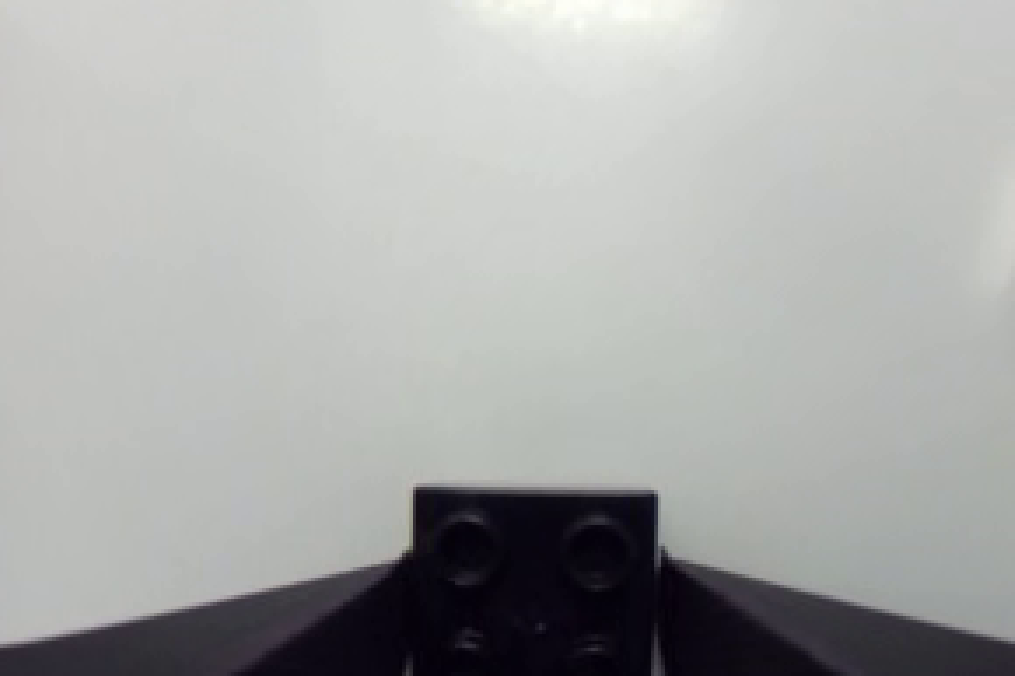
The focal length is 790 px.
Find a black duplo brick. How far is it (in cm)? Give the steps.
Position in the image: (537, 604)
Edges: (410, 605), (655, 610)
Apparent size = √((655 - 410)² + (610 - 605)²) = 245 px
Physical size ≈ 3.0 cm
Depth = focal length · physical size / apparent size = 790 · 3.0 / 245 = 9.7 cm
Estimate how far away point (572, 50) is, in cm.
12.5
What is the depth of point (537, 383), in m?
0.120
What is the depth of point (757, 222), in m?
0.121
